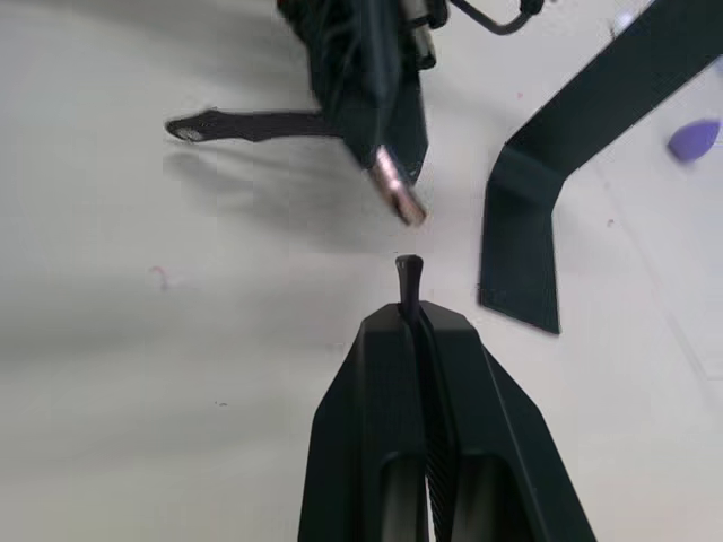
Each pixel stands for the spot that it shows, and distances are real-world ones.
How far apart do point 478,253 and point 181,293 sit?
0.157 meters

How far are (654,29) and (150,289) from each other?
0.828 feet

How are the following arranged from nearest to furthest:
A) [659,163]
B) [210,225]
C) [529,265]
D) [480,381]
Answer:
[480,381]
[210,225]
[529,265]
[659,163]

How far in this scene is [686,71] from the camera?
0.714ft

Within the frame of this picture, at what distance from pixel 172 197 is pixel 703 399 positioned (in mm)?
327

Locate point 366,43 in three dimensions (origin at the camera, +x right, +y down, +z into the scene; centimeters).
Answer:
(0.0, -5.8, 11.2)

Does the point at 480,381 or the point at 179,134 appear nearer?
the point at 480,381

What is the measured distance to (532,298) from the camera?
9.76 inches

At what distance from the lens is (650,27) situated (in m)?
0.203

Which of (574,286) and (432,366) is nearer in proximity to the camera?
(432,366)

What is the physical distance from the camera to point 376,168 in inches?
5.40

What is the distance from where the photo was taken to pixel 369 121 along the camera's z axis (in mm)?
120

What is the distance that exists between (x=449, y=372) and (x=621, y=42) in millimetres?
223

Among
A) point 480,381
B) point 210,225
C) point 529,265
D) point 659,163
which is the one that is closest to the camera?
point 480,381

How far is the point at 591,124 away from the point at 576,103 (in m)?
0.018

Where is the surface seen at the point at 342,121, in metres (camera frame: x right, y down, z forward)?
(-0.006, -0.043, 0.125)

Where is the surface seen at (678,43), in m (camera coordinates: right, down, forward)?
(0.149, -0.109, 0.207)

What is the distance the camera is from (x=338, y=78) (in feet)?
0.392

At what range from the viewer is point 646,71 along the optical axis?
0.222m

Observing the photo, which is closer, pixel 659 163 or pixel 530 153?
pixel 530 153

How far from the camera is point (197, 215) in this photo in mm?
190

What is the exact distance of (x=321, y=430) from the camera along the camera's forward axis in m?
0.066

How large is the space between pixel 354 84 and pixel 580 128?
0.197 m
